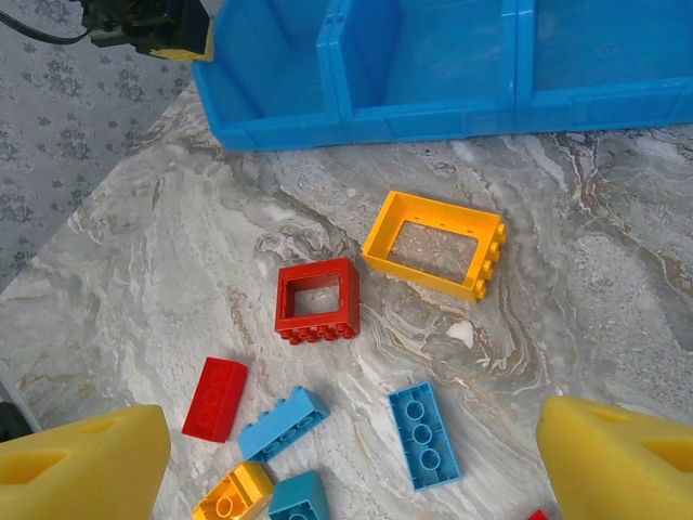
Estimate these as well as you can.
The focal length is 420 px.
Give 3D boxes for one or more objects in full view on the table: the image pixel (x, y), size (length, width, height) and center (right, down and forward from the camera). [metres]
1. blue toy brick: [430, 457]; [0.064, 0.032, 0.022]; [0.053, 0.121, 0.290] m
2. blue toy brick: [277, 429]; [0.068, 0.023, 0.032]; [-0.044, 0.126, 0.321] m
3. red toy brick: [344, 323]; [0.068, 0.063, 0.032]; [-0.022, 0.038, 0.358] m
4. yellow toy brick: [488, 229]; [0.103, 0.075, 0.033]; [0.073, -0.011, 0.347] m

